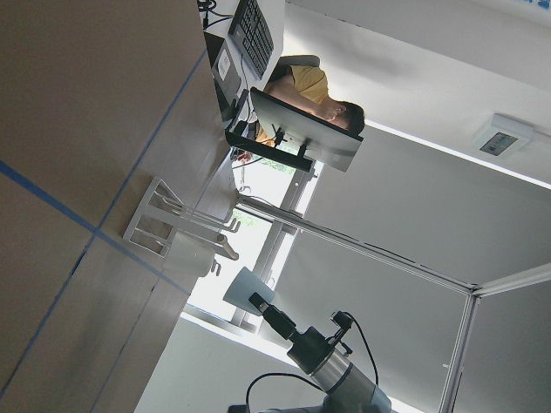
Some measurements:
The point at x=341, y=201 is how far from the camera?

The point at x=341, y=201 sits about 2.79m away.

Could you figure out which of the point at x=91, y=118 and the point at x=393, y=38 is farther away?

It's the point at x=393, y=38.

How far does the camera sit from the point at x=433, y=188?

Estimated at 2.78m.

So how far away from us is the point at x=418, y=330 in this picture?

It's about 2.49m away.

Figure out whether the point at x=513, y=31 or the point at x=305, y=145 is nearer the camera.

The point at x=305, y=145 is nearer.

